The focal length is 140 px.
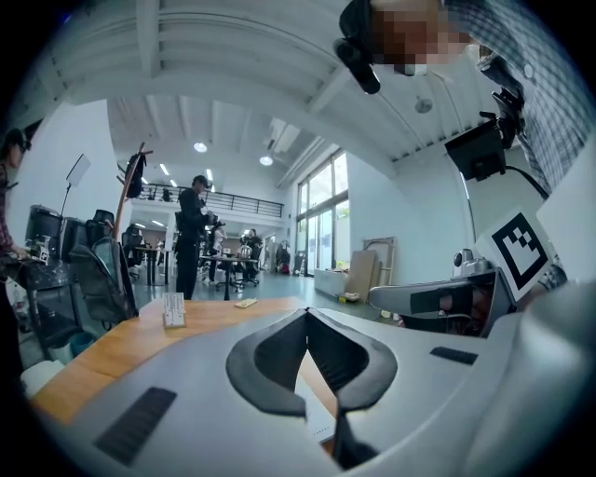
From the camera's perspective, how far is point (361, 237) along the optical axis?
293.7 centimetres

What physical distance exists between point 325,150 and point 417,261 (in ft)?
13.751

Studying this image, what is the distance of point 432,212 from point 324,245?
3.069 meters

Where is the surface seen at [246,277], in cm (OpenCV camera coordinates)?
(-140.0, 96.3, 329.7)

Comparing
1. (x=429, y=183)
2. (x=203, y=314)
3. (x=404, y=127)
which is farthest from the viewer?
(x=429, y=183)

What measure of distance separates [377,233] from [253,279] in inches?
120.06

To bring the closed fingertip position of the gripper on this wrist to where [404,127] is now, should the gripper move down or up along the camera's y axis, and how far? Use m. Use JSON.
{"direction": "up", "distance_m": 1.673}

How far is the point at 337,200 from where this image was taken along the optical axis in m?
3.997

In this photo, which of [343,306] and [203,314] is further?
[343,306]

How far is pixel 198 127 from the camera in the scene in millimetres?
3390

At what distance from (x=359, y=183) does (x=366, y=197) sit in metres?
0.414

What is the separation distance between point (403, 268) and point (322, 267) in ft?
8.484

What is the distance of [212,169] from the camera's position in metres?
4.789

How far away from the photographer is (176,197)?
4557 millimetres

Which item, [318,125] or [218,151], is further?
[218,151]

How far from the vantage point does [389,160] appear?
2.199 metres

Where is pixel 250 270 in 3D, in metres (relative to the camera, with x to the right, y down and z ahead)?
(-1.241, 0.774, 3.223)

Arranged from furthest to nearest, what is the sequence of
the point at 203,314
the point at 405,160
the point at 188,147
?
the point at 188,147 → the point at 405,160 → the point at 203,314

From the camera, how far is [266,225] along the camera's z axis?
606.2 centimetres

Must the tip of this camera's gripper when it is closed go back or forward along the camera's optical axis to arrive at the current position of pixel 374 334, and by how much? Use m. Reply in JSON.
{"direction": "back", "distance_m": 0.049}

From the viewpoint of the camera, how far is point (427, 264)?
5.665ft

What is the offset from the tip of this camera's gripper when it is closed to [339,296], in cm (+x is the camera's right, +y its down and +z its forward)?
(68.7, 105.1, 240.1)

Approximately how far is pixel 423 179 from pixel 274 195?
5604 mm

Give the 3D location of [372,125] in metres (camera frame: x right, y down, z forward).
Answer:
(1.003, -1.620, 1.568)

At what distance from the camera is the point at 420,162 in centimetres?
181.3

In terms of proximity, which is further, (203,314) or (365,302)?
(365,302)

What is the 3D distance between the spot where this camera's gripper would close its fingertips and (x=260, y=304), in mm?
886
